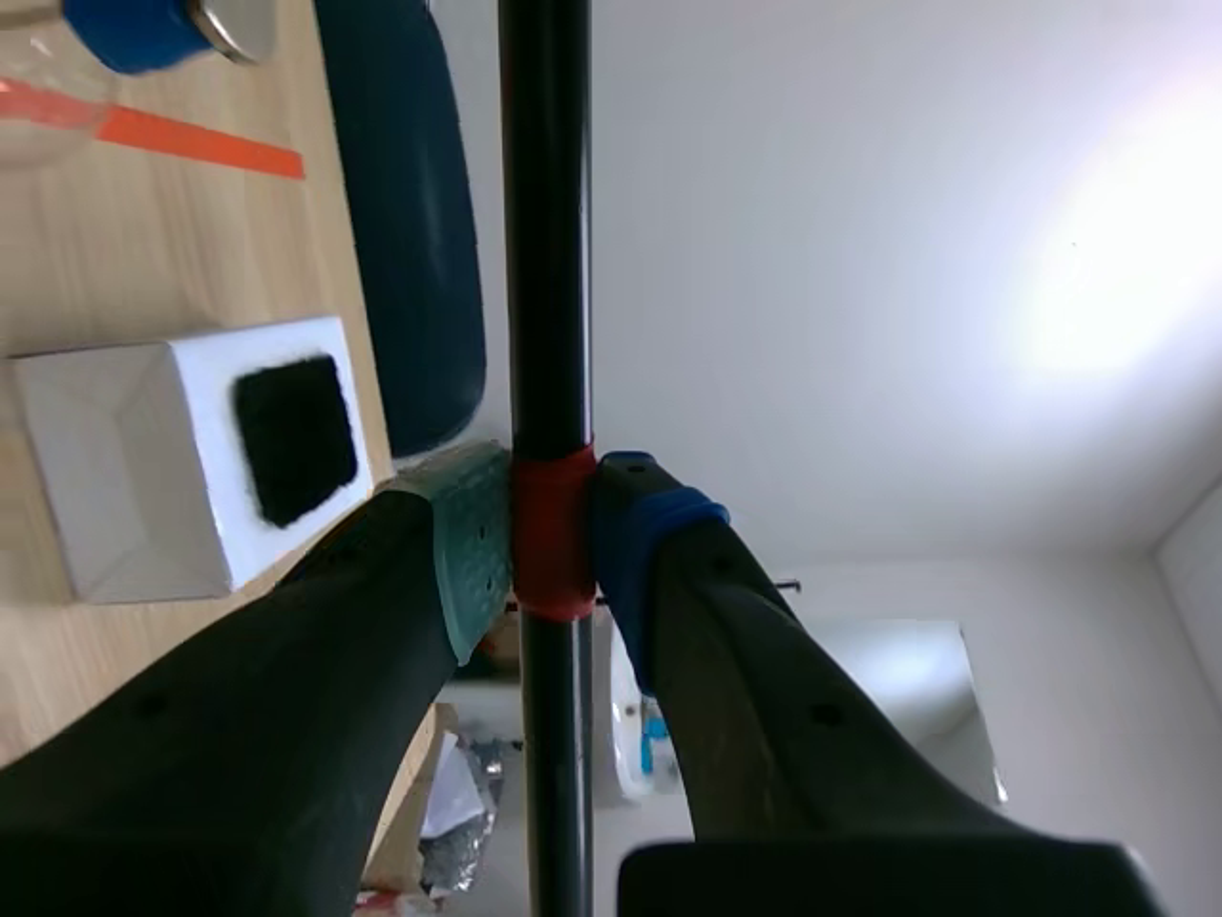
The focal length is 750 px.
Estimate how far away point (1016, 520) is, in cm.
235.5
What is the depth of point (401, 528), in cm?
9.0
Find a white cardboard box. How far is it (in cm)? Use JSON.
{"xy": [134, 425], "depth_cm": 31.4}
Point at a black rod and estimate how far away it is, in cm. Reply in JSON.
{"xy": [527, 67], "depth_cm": 9.5}
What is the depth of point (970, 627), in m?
2.464
